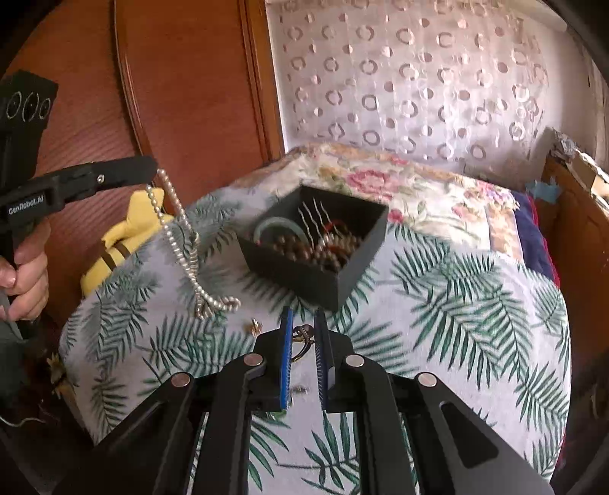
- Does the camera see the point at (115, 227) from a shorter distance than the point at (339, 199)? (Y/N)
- N
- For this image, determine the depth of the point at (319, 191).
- 30.2 centimeters
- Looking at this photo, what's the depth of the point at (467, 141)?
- 135.0 centimeters
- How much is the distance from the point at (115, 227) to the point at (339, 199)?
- 60.1 centimeters
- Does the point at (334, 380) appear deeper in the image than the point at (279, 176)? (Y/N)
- N
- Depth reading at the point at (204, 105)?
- 83.5 centimeters
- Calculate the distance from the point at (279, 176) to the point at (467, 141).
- 154.8 centimeters
